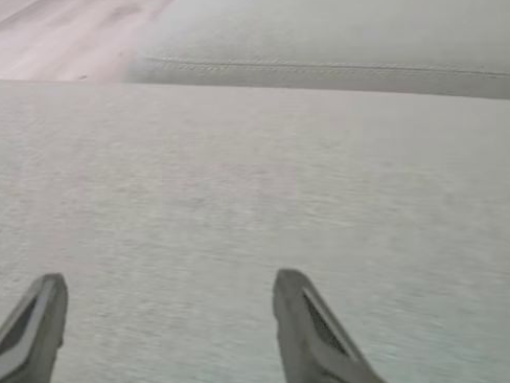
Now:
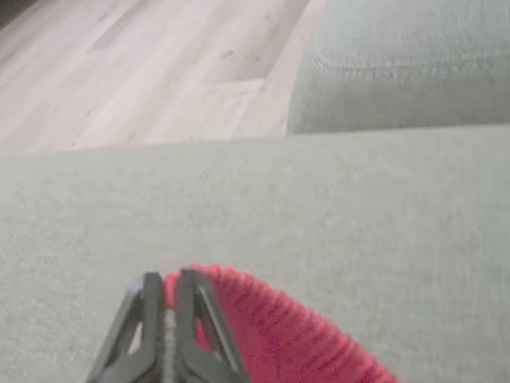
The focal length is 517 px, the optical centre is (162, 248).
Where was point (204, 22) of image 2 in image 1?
[64, 48]
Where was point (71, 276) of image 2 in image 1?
out of view
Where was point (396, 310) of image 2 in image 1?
[128, 131]
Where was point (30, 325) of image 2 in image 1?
out of view
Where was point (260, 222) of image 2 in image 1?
[62, 101]
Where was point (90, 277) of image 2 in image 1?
out of view
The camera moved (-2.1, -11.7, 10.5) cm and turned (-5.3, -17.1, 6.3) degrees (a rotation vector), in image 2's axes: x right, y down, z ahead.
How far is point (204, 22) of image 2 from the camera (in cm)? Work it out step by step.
Same point in image 1: (64, 48)
Lens distortion: small
With the camera's turn undone = (64, 48) rotated by (5.3, 17.1, -6.3) degrees = (194, -1)
Parallax in y = -1 - 22 = -23 px
Pixels from centre = -1 - 248 = -249 px
Depth = (focal length * move down - pixels from centre * move ahead) / parallax = (517 * (-11.7) - (-249) * 10.5) / (-23) = (-6048.9 - (-2614.5)) / (-23) = -3434.4 / (-23) = 149.3 cm
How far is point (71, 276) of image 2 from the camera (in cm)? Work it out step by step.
Same point in image 1: out of view, so can't triangulate
Depth by eye: about 25.5 cm
